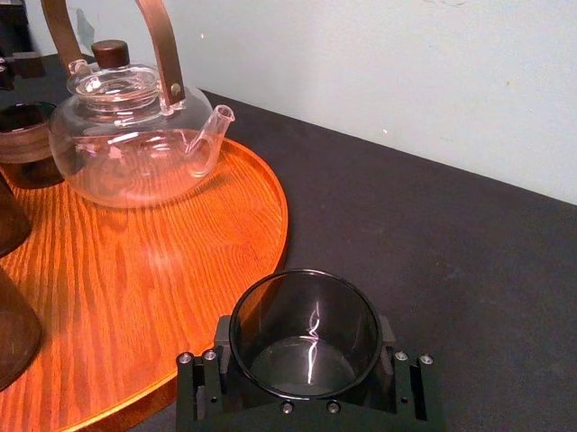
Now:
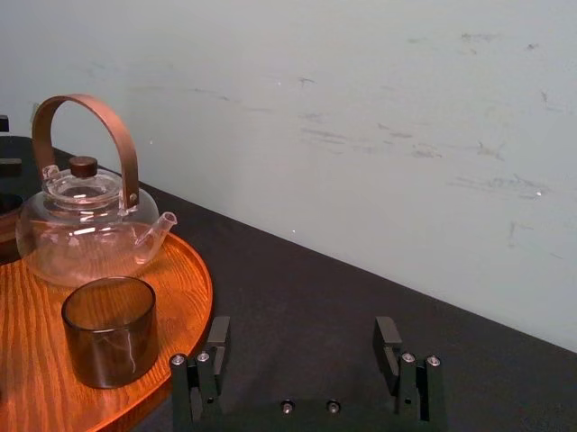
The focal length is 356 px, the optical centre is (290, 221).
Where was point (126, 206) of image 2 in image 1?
[168, 101]
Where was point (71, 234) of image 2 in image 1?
[110, 142]
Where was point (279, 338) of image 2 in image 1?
[379, 269]
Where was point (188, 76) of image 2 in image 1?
out of view
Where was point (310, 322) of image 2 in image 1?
[420, 247]
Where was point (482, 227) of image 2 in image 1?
out of view
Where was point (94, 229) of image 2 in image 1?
[136, 134]
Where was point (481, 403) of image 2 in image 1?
out of view
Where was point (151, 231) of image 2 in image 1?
[203, 135]
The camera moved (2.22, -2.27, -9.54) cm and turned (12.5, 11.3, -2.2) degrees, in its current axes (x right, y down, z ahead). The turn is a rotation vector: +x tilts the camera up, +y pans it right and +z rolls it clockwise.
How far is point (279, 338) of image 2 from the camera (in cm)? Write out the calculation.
Match in image 1: (379, 269)
Lens distortion: small
With the camera's turn undone = (379, 269) rotated by (-12.5, -11.3, 2.2) degrees = (306, 352)
Parallax in x = 306 - 279 = 27 px
Pixels from centre = 306 - 290 = 16 px
Depth = (focal length × move right - pixels from centre × move ahead) / parallax = (356 × 2.22 - 16 × (-9.54)) / 27 = (790.32 - (-152.64)) / 27 = 942.96 / 27 = 34.9 cm
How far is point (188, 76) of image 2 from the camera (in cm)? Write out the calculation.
Match in image 1: out of view, so can't triangulate
Estimated depth ≈ 52.2 cm
